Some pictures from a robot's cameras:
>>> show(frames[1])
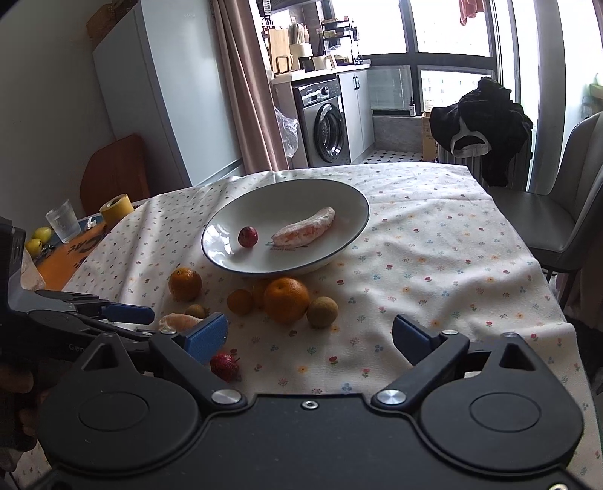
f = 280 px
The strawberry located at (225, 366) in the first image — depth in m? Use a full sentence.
Looking through the camera, the strawberry located at (225, 366) in the first image is about 0.204 m away.
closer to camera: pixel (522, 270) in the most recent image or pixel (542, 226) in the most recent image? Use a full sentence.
Of pixel (522, 270) in the most recent image and pixel (542, 226) in the most recent image, the camera is closer to pixel (522, 270) in the most recent image.
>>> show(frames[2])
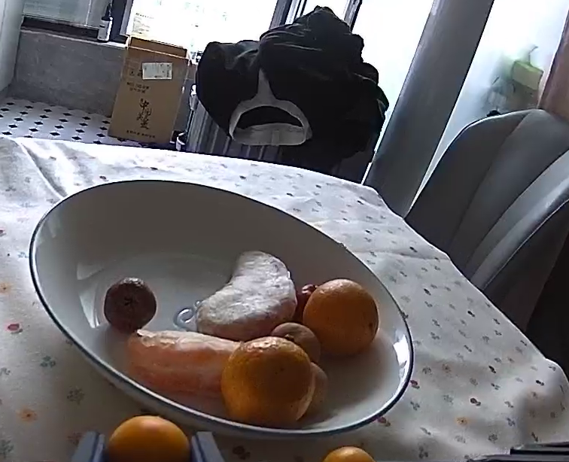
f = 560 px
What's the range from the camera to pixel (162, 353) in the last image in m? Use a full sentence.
The photo places pixel (162, 353) in the last image at a depth of 0.240 m.
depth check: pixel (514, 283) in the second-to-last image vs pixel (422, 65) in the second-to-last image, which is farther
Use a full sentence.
Comparing pixel (422, 65) in the second-to-last image and pixel (514, 283) in the second-to-last image, the more distant object is pixel (422, 65) in the second-to-last image.
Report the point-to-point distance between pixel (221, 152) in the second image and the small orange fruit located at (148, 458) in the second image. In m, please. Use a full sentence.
From pixel (221, 152) in the second image to the small orange fruit located at (148, 458) in the second image it is 1.227 m.
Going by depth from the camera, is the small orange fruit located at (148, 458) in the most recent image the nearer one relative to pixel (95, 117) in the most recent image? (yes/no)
Yes.
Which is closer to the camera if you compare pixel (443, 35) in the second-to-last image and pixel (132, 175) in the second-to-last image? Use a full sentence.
Looking at pixel (443, 35) in the second-to-last image and pixel (132, 175) in the second-to-last image, the camera sits closer to pixel (132, 175) in the second-to-last image.
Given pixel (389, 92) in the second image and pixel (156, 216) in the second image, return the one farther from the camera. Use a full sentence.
Of pixel (389, 92) in the second image and pixel (156, 216) in the second image, the one sitting further away is pixel (389, 92) in the second image.
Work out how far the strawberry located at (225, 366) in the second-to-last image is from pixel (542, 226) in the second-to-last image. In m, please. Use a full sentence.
The Euclidean distance from the strawberry located at (225, 366) in the second-to-last image to pixel (542, 226) in the second-to-last image measures 1.031 m.
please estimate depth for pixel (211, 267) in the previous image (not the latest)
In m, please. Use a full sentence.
The range from the camera to pixel (211, 267) in the previous image (not the latest) is 0.345 m.
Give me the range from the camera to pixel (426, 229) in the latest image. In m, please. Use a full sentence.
Pixel (426, 229) in the latest image lies at roughly 1.363 m from the camera.
